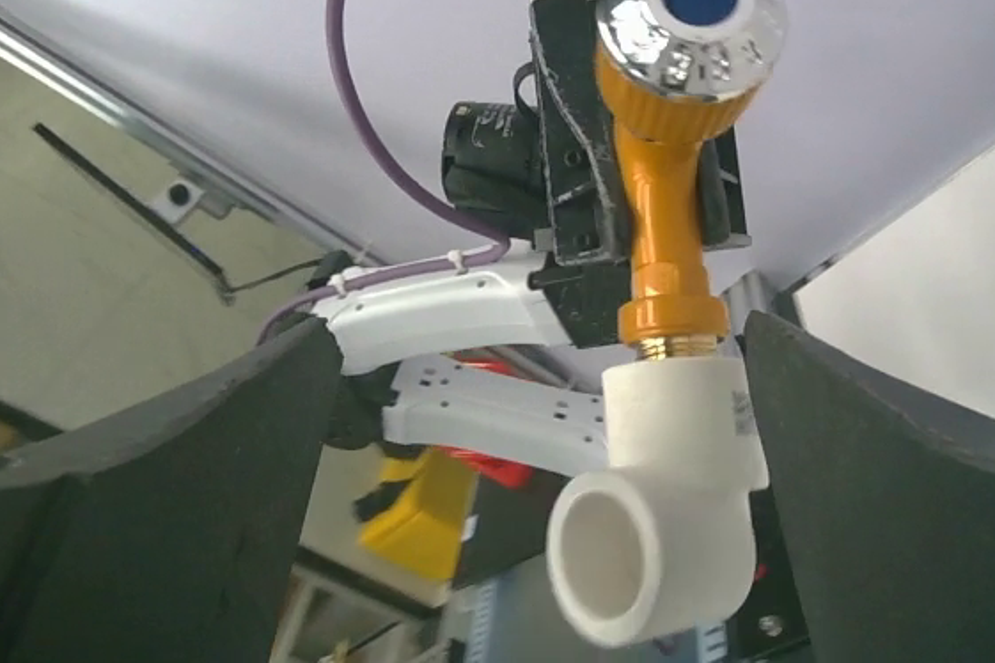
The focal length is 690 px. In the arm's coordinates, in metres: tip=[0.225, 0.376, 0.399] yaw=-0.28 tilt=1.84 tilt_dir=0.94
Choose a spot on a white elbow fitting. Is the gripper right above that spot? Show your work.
White elbow fitting: pixel (650, 539)
Where the gripper would land: (638, 393)
Error right in the image ≈ -0.013 m
Error up in the image ≈ -0.026 m
Image right, in the arm's axes = (cos(yaw), sin(yaw)) = (cos(-0.28), sin(-0.28)) = (0.961, -0.276)
Image up, in the arm's axes = (-sin(yaw), cos(yaw)) = (0.276, 0.961)
Move = error right × image right + error up × image up = -0.013 × (0.961, -0.276) + (-0.026) × (0.276, 0.961) = (-0.020, -0.021) m
Goal = tip + move = (0.225, 0.376) + (-0.020, -0.021) = (0.205, 0.355) m
Distance to move = √((-0.020)² + (-0.021)²) = 0.029 m
Lined up (within 0.02 m)? 0.029 ≥ 0.02, so no
